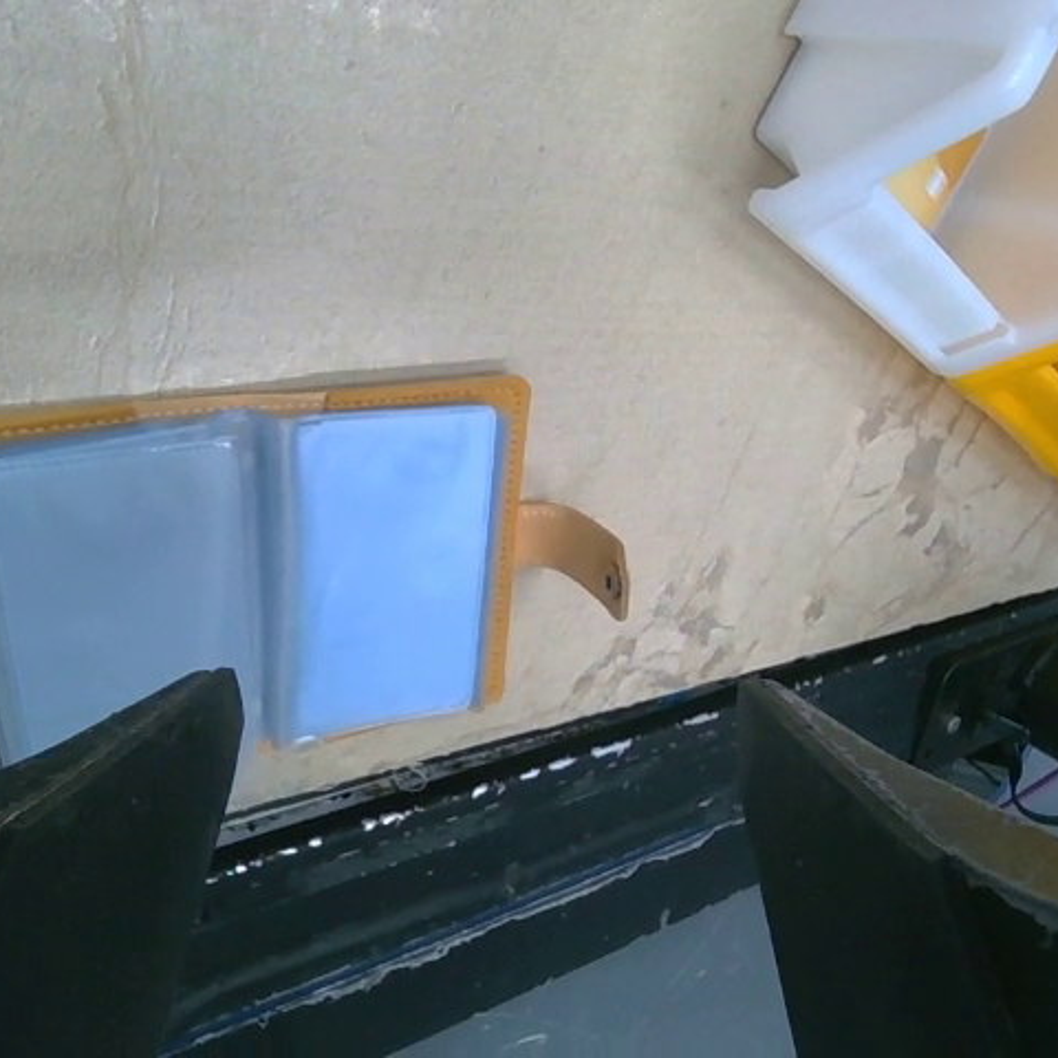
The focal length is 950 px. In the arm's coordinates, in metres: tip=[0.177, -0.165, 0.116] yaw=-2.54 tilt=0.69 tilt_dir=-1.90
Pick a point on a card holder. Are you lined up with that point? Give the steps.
Card holder: at (95, 549)
Where the gripper would land if it went straight down: (261, 482)
Error right in the picture ≈ -0.038 m
Error up in the picture ≈ -0.006 m
Picture right, in the arm's axes = (cos(yaw), sin(yaw)) = (cos(-2.54), sin(-2.54)) = (-0.824, -0.566)
Picture up, in the arm's axes = (-sin(yaw), cos(yaw)) = (0.566, -0.824)
Move = error right × picture right + error up × picture up = -0.038 × (-0.824, -0.566) + (-0.006) × (0.566, -0.824) = (0.028, 0.026) m
Goal = tip + move = (0.177, -0.165) + (0.028, 0.026) = (0.205, -0.139) m
Length of the move = √(0.028² + 0.026²) = 0.038 m
Lined up (within 0.02 m)? 0.038 ≥ 0.02, so no
